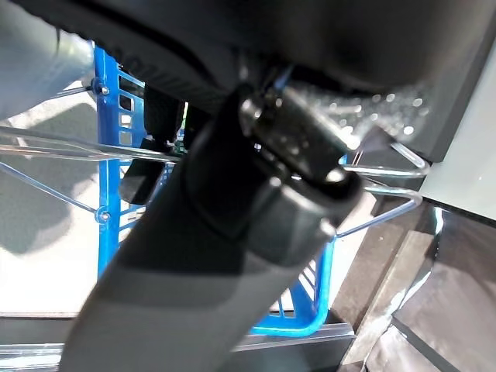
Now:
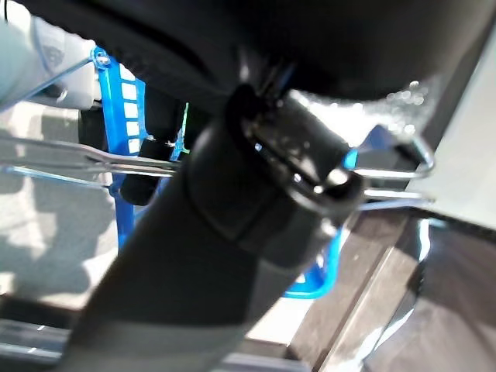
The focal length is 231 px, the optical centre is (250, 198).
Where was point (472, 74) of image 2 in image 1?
[481, 76]
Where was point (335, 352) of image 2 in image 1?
[370, 313]
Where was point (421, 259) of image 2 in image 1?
[436, 232]
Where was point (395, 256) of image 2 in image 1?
[415, 236]
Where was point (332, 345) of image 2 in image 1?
[367, 308]
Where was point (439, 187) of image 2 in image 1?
[451, 183]
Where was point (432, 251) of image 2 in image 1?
[445, 226]
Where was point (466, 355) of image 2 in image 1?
[475, 305]
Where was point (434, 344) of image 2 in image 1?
[449, 298]
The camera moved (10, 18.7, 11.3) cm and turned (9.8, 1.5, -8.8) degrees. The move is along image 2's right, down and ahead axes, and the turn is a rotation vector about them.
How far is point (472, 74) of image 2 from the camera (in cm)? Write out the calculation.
In image 1: (481, 76)
Lens distortion: too large to triangulate
Depth by eye: about 57.1 cm
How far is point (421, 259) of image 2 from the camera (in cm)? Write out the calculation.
In image 1: (436, 232)
Lens distortion: small
Without the rotation = (436, 232) rotated by (-9.8, -1.5, 8.8) degrees = (425, 302)
Parallax in y = 302 - 259 = 43 px
Pixels from centre = 302 - 198 = 104 px
Depth = (focal length * move down - pixels from centre * move ahead) / parallax = (231 * 18.7 - 104 * 11.3) / 43 = (4319.7 - 1175.2) / 43 = 3144.5 / 43 = 73.1 cm
